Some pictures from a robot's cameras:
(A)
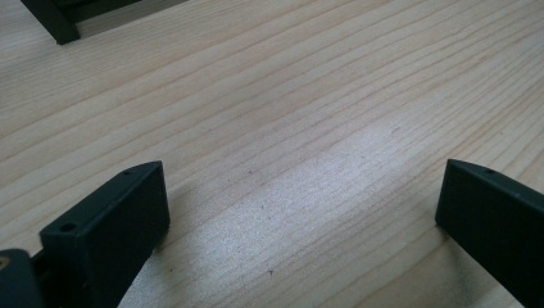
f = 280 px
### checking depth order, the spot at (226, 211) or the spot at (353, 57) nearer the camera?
the spot at (226, 211)

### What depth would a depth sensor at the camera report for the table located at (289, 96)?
about 104 millimeters

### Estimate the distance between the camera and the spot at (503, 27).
about 123 millimeters

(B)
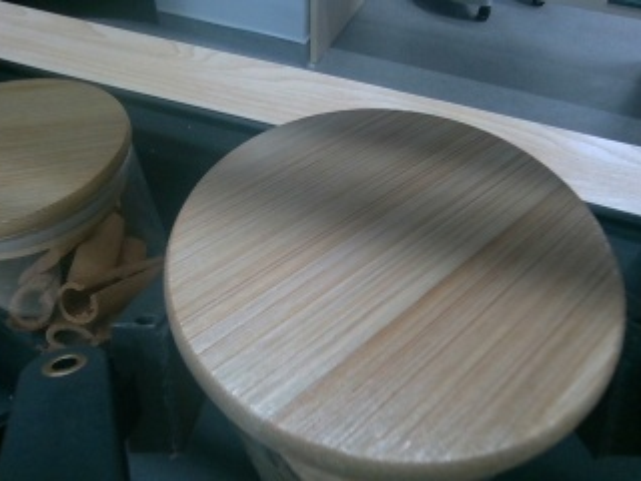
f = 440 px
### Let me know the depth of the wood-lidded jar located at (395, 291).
about 69 millimeters

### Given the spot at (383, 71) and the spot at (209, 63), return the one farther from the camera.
the spot at (383, 71)

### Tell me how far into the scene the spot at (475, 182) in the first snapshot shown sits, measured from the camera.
about 60 millimeters

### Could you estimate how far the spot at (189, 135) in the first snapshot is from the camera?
about 97 millimeters

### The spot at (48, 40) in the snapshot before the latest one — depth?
about 119 millimeters

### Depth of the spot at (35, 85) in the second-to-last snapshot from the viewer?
about 107 millimeters

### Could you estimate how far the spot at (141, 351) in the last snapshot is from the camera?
about 73 millimeters

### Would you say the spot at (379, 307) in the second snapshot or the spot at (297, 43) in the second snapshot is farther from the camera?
the spot at (297, 43) in the second snapshot

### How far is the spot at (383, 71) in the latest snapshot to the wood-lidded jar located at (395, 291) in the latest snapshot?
about 1551 millimeters

